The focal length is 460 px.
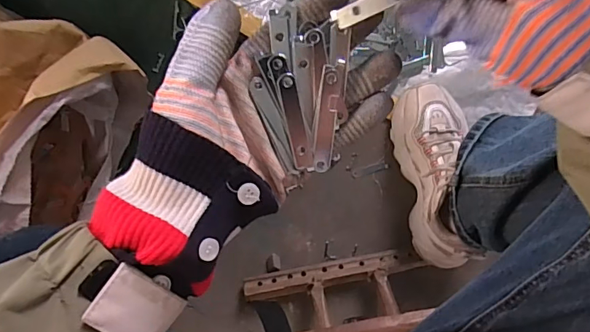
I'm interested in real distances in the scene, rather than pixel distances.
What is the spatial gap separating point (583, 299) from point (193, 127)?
28.4cm

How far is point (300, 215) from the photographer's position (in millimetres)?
684

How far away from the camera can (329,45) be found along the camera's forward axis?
24.3 cm

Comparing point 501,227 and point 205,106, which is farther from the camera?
point 501,227

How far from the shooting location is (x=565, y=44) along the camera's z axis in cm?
18.7

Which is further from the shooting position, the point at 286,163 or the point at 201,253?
the point at 286,163

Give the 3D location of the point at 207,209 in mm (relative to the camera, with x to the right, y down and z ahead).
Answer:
(-43, 22, 223)

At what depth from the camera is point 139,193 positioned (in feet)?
0.73

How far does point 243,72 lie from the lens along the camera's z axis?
24.3 centimetres

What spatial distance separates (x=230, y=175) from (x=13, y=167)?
35.1 centimetres

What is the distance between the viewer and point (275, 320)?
0.43m

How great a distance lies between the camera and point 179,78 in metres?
0.22

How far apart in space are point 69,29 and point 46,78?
8.6 cm

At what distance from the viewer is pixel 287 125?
0.25 meters

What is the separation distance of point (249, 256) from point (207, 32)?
0.49m

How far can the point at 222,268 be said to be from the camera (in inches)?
26.55

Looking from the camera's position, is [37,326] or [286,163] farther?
[286,163]

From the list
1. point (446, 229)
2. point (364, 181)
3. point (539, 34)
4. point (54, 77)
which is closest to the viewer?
point (539, 34)

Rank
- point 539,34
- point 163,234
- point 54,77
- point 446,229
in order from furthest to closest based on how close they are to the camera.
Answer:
point 446,229, point 54,77, point 163,234, point 539,34

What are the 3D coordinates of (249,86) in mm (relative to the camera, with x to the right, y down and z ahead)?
(-24, -41, 244)

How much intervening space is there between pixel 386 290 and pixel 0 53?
54.9 centimetres

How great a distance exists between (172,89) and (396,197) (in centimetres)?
51.5

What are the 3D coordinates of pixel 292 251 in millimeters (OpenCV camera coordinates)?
(-4, 130, 685)
